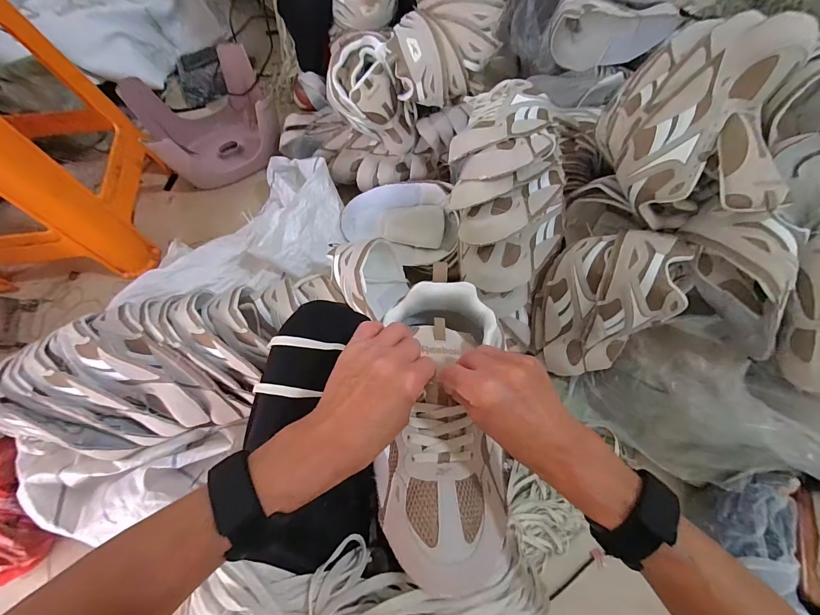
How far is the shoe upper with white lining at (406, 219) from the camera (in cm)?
76.6
